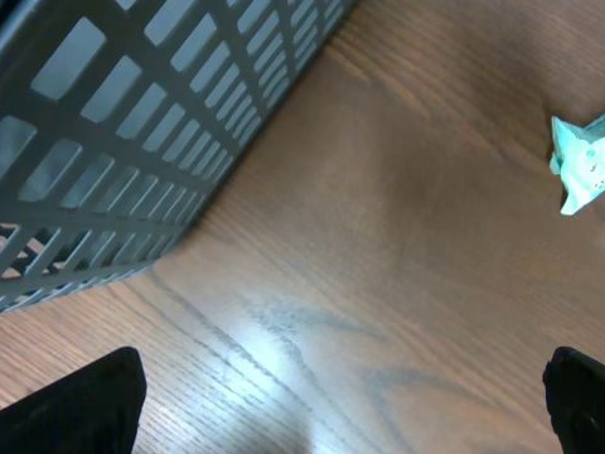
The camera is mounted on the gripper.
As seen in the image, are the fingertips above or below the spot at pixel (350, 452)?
Above.
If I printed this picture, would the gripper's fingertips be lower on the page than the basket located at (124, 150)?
Yes.
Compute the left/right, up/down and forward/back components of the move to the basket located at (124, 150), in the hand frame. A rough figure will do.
Left by 90 millimeters, up by 26 millimeters, forward by 96 millimeters.
